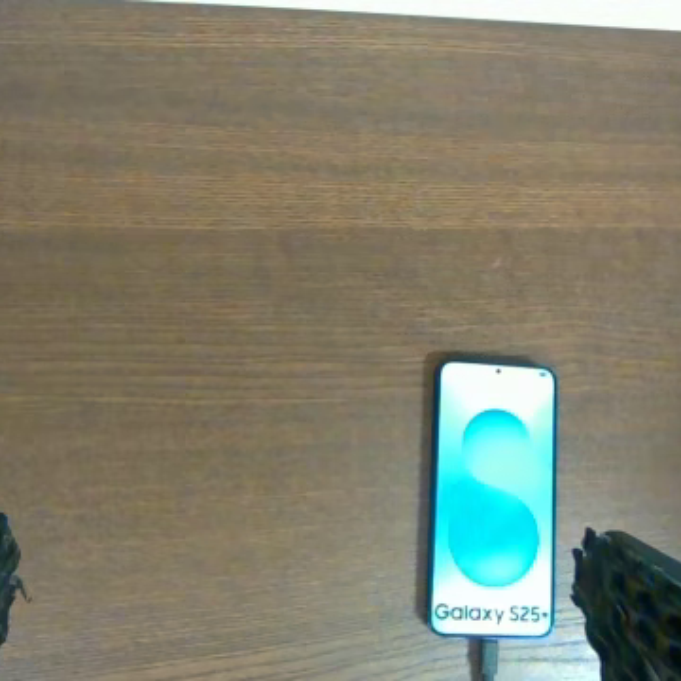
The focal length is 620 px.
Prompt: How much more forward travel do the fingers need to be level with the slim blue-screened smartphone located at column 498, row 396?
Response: 24.9 cm more.

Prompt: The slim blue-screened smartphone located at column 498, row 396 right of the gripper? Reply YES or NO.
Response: YES.

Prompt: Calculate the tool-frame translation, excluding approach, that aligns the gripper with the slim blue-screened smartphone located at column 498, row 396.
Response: It's 11.5 cm to the right and 12.1 cm down.

